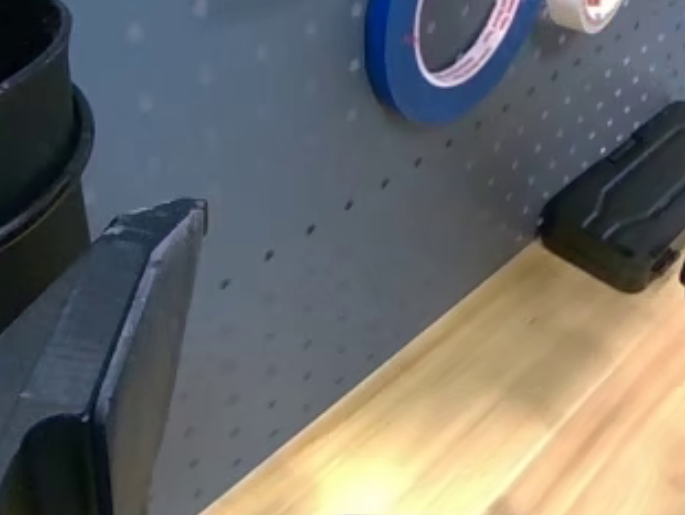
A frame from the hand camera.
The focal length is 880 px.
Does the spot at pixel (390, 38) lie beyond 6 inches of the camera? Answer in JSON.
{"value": true}
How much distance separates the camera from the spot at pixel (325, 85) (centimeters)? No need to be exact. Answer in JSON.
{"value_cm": 33}
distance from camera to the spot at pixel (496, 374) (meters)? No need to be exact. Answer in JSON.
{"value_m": 0.49}
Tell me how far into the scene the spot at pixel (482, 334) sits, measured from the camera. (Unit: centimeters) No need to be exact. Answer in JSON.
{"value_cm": 51}
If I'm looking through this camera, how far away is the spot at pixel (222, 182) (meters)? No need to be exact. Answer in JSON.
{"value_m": 0.31}
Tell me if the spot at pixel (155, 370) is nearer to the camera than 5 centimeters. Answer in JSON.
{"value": false}
